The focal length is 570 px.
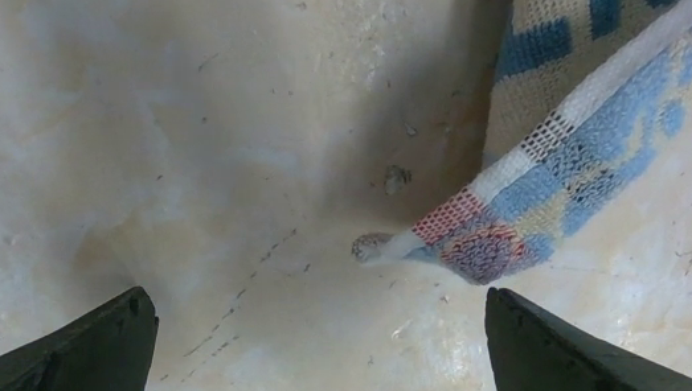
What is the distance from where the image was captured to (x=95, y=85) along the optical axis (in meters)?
0.13

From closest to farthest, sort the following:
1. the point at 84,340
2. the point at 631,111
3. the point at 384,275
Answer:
the point at 84,340 < the point at 631,111 < the point at 384,275

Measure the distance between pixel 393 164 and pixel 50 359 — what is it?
4.03 inches

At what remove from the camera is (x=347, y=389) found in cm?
18.3

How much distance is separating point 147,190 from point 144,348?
0.128ft

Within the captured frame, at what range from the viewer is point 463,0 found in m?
0.15

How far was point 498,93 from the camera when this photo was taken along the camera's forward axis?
0.478 feet

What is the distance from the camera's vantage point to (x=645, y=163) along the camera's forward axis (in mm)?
138

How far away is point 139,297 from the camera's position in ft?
0.44

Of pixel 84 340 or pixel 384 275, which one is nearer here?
pixel 84 340

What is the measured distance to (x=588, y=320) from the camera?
0.21 meters

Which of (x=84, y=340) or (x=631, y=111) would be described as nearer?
(x=84, y=340)

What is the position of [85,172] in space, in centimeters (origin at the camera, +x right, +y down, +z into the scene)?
(-6.3, -0.6, 13.6)

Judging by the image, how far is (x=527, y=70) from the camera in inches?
5.56

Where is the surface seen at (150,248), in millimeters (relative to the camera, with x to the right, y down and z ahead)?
(-51, 14, 147)

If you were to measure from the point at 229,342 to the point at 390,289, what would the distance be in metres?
0.05

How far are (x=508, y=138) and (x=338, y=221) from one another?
5.1cm

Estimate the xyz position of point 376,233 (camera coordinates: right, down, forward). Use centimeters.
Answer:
(0.9, 1.1, 16.6)

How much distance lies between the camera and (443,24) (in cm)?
15.6

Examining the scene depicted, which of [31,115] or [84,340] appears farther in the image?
[31,115]

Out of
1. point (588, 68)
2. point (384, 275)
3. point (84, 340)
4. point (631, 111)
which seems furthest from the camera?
point (384, 275)

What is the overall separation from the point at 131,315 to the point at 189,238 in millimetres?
30

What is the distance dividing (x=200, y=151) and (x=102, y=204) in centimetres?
2.8
